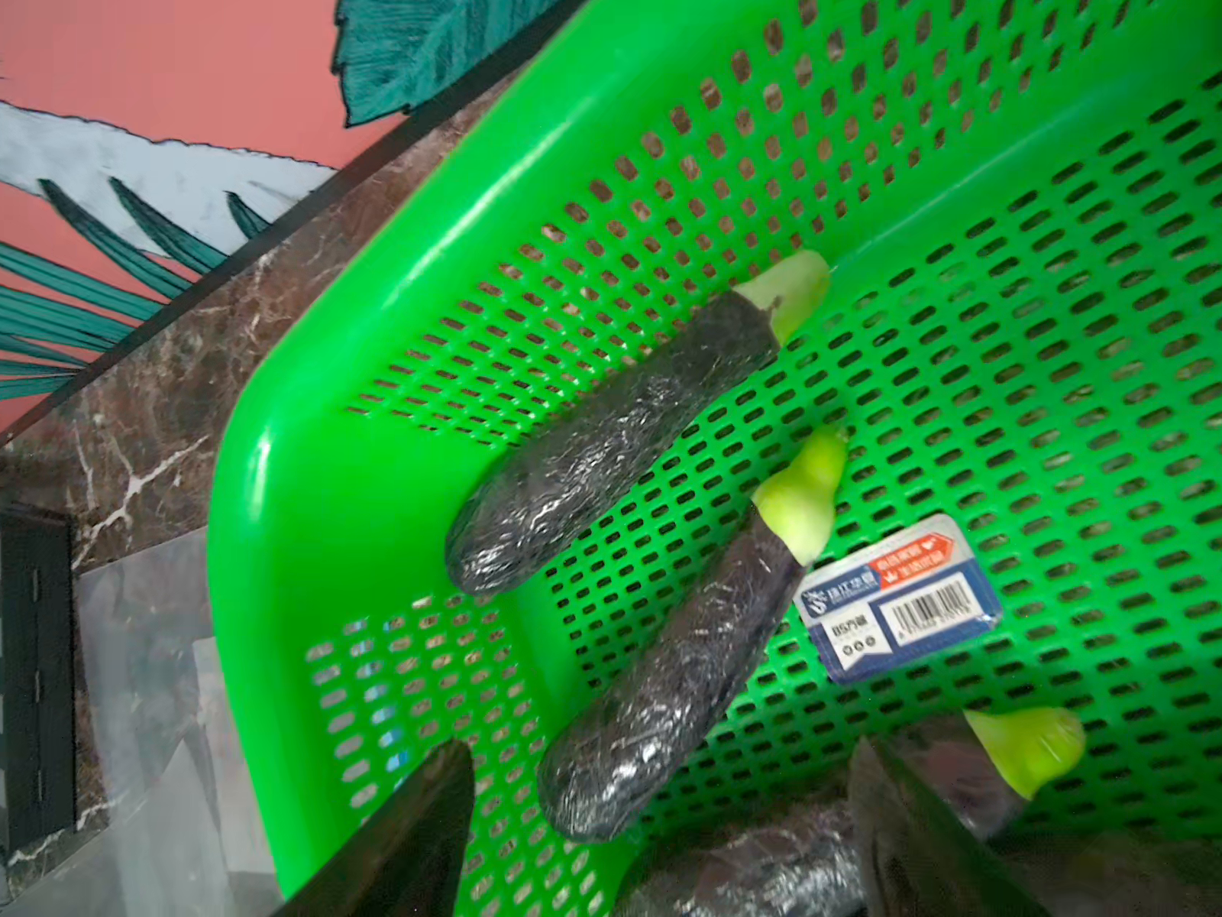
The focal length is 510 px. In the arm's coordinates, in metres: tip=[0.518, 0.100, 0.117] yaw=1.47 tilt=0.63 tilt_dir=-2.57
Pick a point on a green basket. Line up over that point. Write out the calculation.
Green basket: pixel (287, 517)
Going straight down, the gripper lands at: (749, 659)
Error right in the picture ≈ -0.124 m
Error up in the picture ≈ 0.039 m
Picture right, in the arm's axes = (cos(yaw), sin(yaw)) = (cos(1.47), sin(1.47)) = (0.101, 0.995)
Picture up, in the arm's axes = (-sin(yaw), cos(yaw)) = (-0.995, 0.101)
Move = error right * picture right + error up * picture up = -0.124 * (0.101, 0.995) + 0.039 * (-0.995, 0.101) = (-0.051, -0.119) m
New position = tip + move = (0.518, 0.100) + (-0.051, -0.119) = (0.467, -0.019) m
Length of the move = sqrt((-0.051)^2 + (-0.119)^2) = 0.129 m
Lined up before moving (within 0.02 m)? 0.129 >= 0.02, so no
